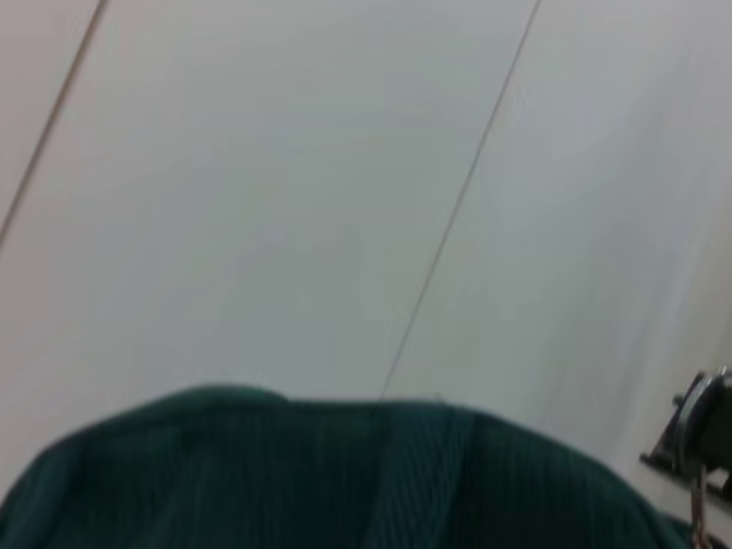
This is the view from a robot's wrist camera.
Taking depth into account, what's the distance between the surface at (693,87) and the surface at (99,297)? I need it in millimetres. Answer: 812
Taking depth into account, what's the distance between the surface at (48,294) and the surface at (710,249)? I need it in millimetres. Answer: 1071
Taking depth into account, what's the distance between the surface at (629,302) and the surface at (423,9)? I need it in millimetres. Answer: 597
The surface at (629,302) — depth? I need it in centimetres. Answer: 109.1
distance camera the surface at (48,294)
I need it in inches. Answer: 17.1
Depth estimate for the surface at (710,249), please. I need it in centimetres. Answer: 129.6
